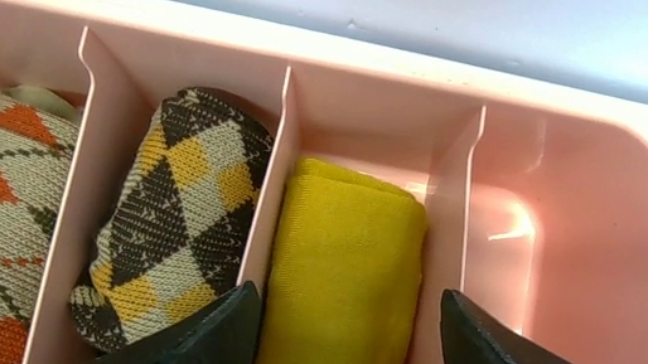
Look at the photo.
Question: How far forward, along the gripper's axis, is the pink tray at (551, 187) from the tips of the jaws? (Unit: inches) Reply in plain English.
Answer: The pink tray is 2.2 inches ahead.

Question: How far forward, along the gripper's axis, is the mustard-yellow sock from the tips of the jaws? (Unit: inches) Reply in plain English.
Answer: The mustard-yellow sock is 0.5 inches ahead.

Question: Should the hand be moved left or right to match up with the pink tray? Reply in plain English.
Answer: Right, as far as I can tell.

